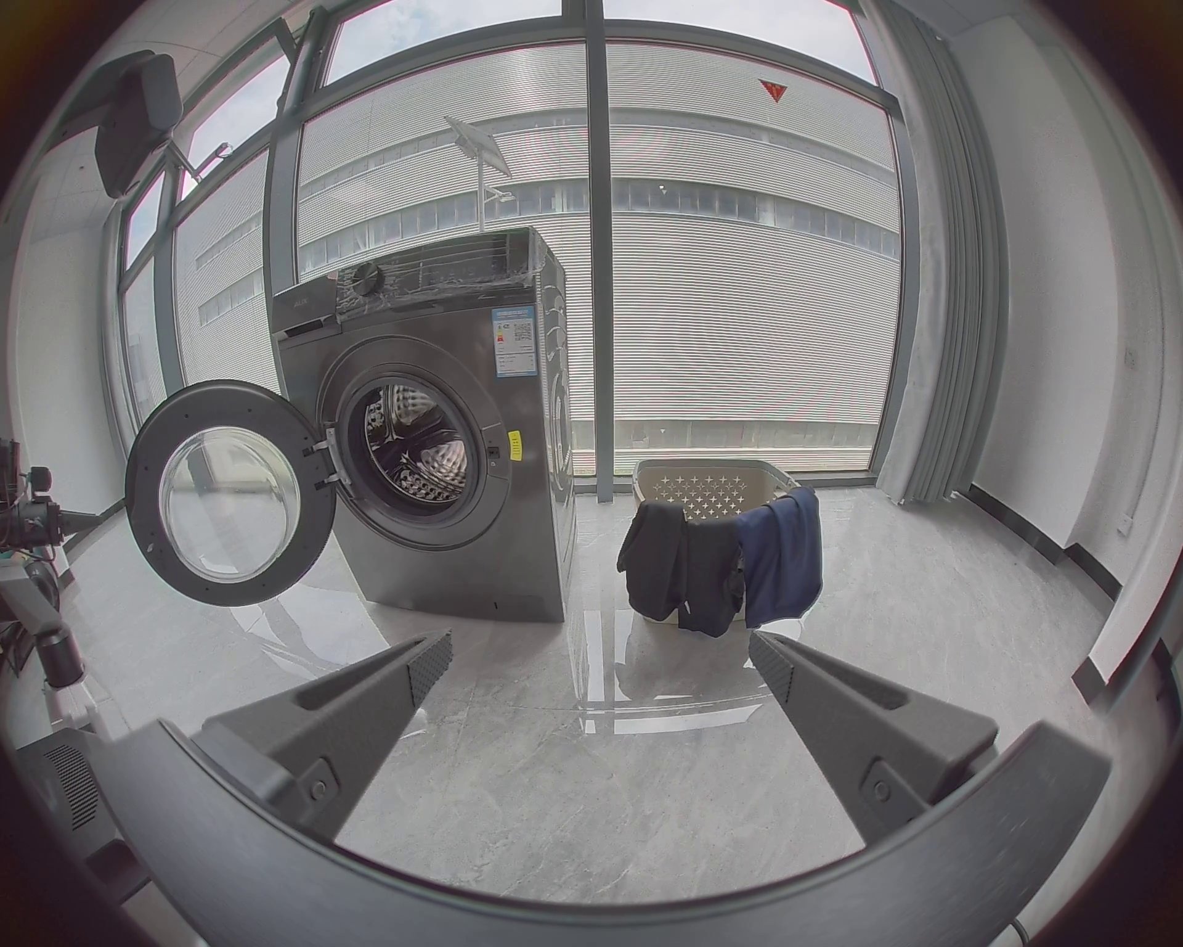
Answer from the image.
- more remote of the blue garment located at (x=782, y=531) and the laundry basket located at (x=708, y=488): The laundry basket.
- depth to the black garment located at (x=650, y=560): 60 cm.
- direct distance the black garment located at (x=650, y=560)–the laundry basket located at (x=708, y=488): 35 cm.
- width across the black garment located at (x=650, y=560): 14 cm.
